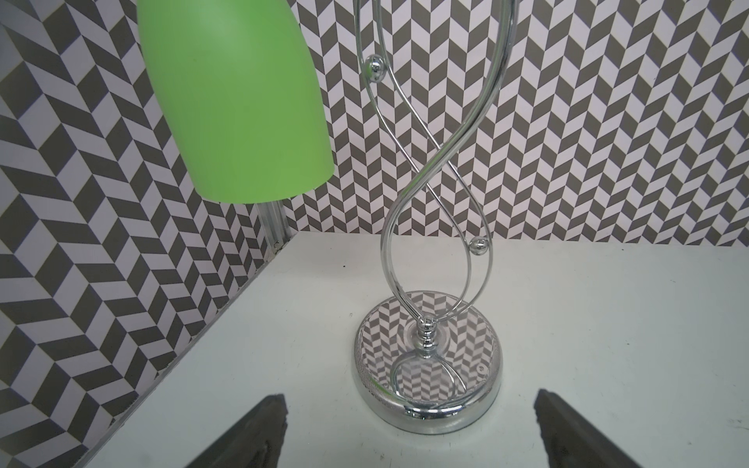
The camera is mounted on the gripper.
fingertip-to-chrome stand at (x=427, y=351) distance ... 16 centimetres
